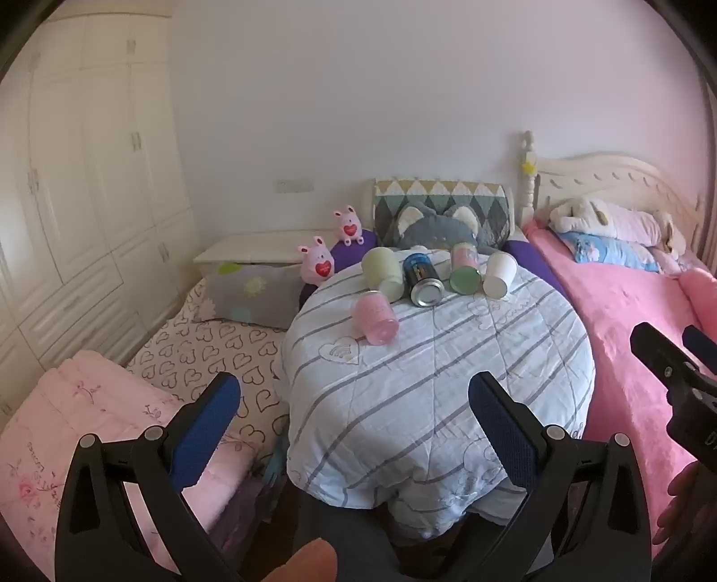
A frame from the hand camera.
[request] Exchanging the pink cup at column 374, row 318 with the white paper cup at column 501, row 269, does the white paper cup at column 501, row 269 travel toward the image's right or left side?
[reply] left
[request] Tracing a straight line with your finger from the pink cup at column 374, row 318 toward the white paper cup at column 501, row 269, do you move right or left?
[reply] right
